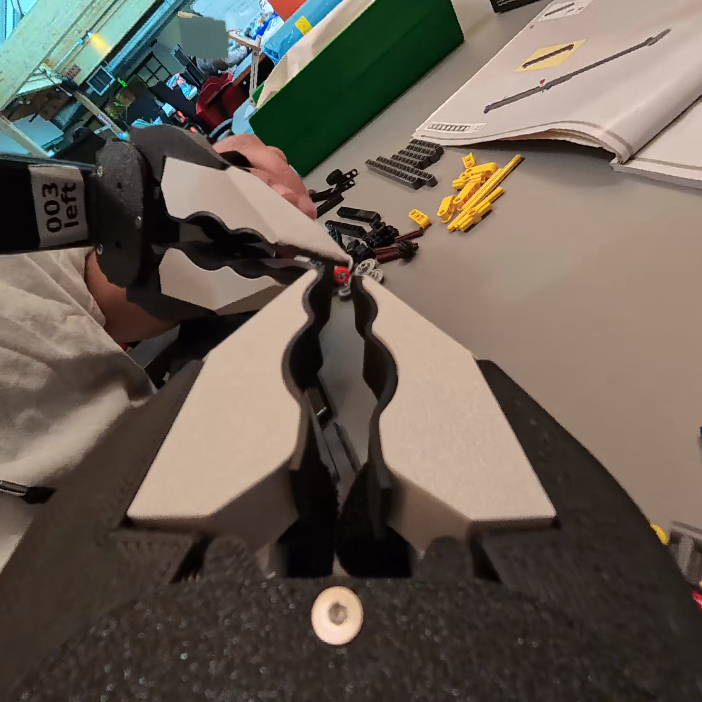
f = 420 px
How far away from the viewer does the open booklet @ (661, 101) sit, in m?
0.213 m
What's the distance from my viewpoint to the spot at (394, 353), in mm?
97 mm
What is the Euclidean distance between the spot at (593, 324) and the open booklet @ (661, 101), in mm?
131 mm
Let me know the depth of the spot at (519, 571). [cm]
6.0 cm
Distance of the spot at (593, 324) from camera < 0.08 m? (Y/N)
N
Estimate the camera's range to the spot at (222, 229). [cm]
20.0 cm
